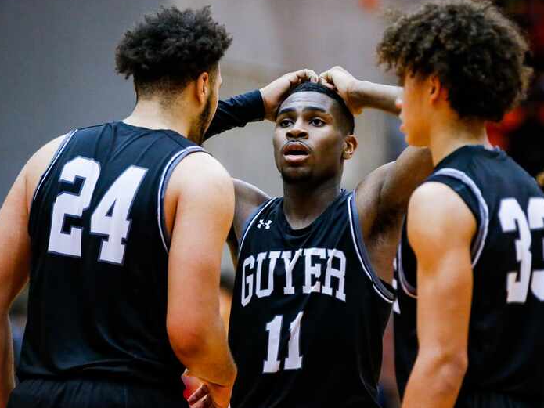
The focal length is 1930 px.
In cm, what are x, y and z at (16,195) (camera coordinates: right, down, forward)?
(-101, -3, 767)

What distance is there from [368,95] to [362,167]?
1254 cm

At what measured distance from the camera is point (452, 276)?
626cm

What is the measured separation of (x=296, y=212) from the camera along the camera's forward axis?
31.3ft

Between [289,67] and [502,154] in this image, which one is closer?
[502,154]

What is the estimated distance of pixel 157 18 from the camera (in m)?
8.02

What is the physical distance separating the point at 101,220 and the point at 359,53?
1511 cm

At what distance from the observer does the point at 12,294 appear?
25.4 ft

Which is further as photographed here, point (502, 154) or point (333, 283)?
point (333, 283)

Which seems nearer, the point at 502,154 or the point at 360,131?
the point at 502,154

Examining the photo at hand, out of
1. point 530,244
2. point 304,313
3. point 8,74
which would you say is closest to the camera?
point 530,244

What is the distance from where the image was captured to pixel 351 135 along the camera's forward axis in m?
9.93

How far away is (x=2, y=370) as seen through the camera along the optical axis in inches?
304

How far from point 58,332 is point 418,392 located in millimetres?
1670

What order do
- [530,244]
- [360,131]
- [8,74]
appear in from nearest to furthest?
[530,244] < [8,74] < [360,131]

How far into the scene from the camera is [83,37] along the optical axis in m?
18.2

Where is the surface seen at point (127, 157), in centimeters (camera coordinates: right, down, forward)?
(-56, -18, 746)

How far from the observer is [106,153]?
7.53m

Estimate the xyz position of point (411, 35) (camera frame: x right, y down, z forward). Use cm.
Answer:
(50, -60, 692)

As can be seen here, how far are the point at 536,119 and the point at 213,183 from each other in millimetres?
17183

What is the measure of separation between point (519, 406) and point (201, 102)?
2123 mm

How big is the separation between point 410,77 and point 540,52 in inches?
900

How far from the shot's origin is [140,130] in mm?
7674
